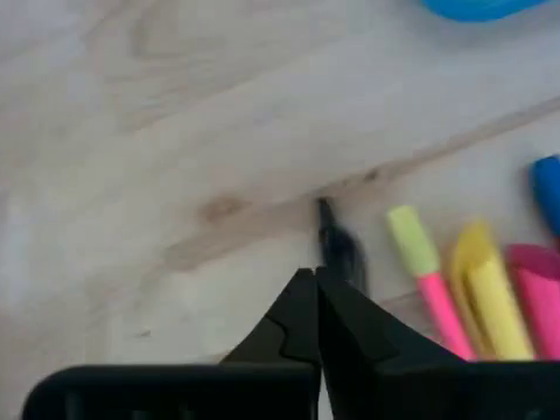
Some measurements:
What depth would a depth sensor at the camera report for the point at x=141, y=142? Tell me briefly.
Roughly 0.167 m.
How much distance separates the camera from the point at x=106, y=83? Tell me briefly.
Roughly 0.167 m.
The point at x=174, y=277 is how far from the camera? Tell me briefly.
Close to 0.167 m.
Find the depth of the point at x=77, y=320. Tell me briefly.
0.178 m, roughly.
